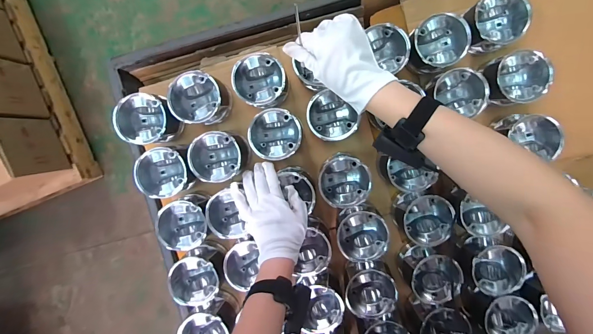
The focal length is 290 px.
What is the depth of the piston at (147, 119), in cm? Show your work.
Edge pixels: (112, 123), (183, 123)
Physical size: about 13.6 cm
Apparent size = 183 - 112 = 71 px
Distance = focal length * physical size / apparent size = 290 * 13.6 / 71 = 55.5 cm
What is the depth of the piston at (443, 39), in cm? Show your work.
Edge pixels: (410, 40), (471, 40)
Physical size: about 11.4 cm
Apparent size = 471 - 410 = 61 px
Distance = focal length * physical size / apparent size = 290 * 11.4 / 61 = 54.2 cm
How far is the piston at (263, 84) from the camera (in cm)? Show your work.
Edge pixels: (231, 81), (287, 81)
Physical size: about 10.9 cm
Apparent size = 287 - 231 = 56 px
Distance = focal length * physical size / apparent size = 290 * 10.9 / 56 = 56.4 cm
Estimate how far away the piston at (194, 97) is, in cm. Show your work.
Edge pixels: (166, 97), (230, 98)
Physical size: about 12.3 cm
Apparent size = sqrt((230 - 166)^2 + (98 - 97)^2) = 64 px
Distance = focal length * physical size / apparent size = 290 * 12.3 / 64 = 55.7 cm
